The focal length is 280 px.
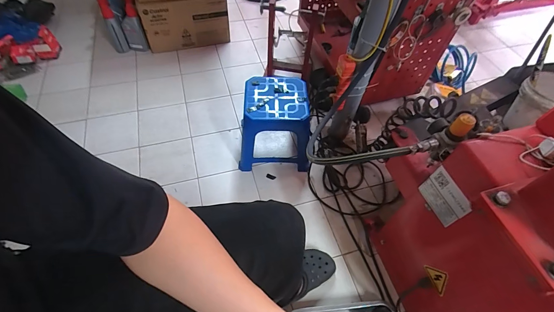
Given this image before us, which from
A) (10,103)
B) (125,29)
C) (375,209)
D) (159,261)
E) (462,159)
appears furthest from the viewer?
(125,29)

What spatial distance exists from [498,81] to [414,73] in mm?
334

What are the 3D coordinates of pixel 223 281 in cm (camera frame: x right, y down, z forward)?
(-5.9, 14.0, 31.8)

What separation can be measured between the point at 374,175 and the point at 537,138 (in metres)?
0.618

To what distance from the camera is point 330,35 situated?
1.561 meters

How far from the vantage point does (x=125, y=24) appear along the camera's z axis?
1.374 metres

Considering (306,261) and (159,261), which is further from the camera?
(306,261)

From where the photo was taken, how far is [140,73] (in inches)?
55.72

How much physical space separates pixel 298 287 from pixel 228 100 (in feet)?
2.881

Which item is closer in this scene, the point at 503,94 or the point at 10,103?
the point at 10,103

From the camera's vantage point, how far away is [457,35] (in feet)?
6.109

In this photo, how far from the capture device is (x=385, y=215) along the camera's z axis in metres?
0.984

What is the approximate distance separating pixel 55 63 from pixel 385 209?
5.591 feet

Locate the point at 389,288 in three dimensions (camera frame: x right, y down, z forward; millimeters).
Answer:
(343, 404, 864)

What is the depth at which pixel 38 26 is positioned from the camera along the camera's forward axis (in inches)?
55.82

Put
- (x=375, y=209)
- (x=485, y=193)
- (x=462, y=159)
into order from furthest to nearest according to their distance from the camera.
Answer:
(x=375, y=209) → (x=462, y=159) → (x=485, y=193)

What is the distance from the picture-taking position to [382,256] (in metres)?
0.892

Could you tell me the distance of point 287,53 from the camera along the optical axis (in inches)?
60.65

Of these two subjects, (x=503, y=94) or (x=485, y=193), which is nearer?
(x=485, y=193)

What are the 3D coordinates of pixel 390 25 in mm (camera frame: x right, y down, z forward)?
(311, -356, 778)

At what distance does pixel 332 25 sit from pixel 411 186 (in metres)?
1.282

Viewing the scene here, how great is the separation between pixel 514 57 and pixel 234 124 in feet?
5.691

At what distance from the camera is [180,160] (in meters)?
1.110
